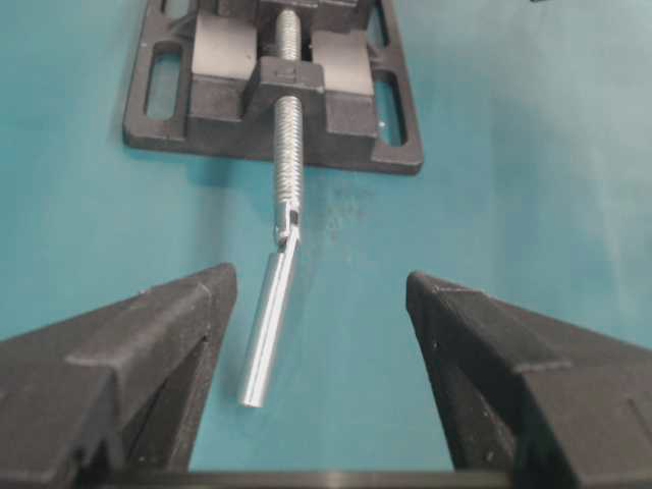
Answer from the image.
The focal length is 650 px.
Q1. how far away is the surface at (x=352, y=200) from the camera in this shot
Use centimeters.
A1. The depth is 34.9 cm.

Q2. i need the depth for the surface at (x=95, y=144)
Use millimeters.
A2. The surface at (x=95, y=144) sits about 336 mm away.

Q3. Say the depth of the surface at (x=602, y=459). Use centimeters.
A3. Around 8.7 cm.

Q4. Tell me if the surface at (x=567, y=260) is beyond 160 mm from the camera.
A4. yes

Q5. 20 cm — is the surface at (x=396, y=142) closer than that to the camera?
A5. no

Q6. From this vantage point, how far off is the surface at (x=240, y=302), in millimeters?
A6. I'd say 298 mm.

